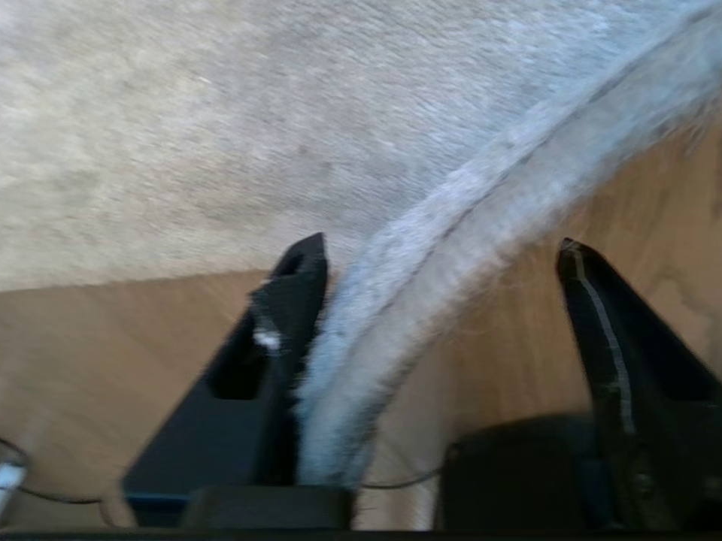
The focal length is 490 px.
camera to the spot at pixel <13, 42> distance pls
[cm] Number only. 30.9
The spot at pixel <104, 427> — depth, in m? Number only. 0.783
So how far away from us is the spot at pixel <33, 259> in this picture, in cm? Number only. 46.6
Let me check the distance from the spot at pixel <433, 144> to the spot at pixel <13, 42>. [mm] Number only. 258
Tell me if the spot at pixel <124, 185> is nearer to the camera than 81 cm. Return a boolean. true
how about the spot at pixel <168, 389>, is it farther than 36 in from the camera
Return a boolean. false
